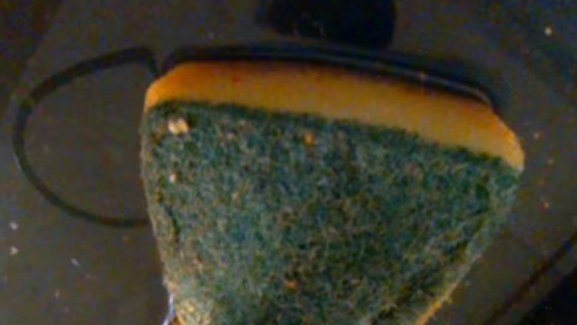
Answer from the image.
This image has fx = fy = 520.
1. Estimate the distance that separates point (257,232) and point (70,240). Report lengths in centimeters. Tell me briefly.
Measured point to point, point (257,232) and point (70,240) are 5.0 centimeters apart.
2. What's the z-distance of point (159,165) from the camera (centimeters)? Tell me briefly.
Along the camera's viewing axis, point (159,165) is 7.7 centimeters out.
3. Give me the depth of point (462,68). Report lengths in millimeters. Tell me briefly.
The range from the camera to point (462,68) is 96 millimeters.
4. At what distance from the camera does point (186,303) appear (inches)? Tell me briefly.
The depth of point (186,303) is 3.3 inches.
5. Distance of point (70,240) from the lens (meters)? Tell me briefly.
In this image, the depth of point (70,240) is roughly 0.107 meters.
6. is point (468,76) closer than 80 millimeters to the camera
Nope
